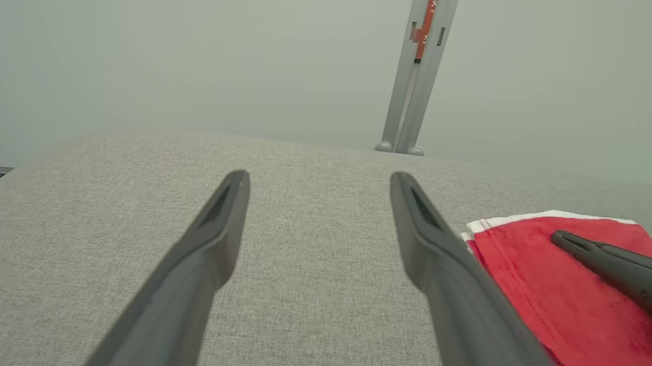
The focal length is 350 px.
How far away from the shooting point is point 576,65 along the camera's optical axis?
0.71 meters

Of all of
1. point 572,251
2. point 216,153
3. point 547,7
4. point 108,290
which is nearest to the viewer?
point 108,290

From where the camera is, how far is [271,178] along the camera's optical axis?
1.224 feet

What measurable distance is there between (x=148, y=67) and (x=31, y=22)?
0.792 feet

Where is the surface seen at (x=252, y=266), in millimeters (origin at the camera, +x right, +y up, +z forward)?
(-56, -63, 267)

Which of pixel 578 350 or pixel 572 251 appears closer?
pixel 578 350

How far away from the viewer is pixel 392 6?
2.146 feet

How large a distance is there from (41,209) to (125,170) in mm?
84

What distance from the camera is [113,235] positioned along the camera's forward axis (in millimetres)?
278

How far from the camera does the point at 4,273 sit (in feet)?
0.78

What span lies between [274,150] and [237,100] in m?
0.36

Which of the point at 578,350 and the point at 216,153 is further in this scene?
the point at 216,153

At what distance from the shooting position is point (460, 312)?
0.233ft

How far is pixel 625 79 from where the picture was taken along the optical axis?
0.72m

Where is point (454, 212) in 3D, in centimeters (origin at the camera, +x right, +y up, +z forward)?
(12.9, -2.9, 36.0)

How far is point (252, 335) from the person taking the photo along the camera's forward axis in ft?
0.73

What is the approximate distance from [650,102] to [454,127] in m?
0.42

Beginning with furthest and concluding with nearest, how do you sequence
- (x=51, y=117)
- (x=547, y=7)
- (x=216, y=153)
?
(x=51, y=117)
(x=547, y=7)
(x=216, y=153)

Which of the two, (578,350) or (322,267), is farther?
(322,267)

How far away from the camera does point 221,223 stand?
8.2 cm

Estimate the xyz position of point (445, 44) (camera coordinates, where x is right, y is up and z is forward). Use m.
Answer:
(0.234, 0.275, 0.684)

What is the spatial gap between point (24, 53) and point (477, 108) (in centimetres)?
96.7

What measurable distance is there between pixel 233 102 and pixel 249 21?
171mm
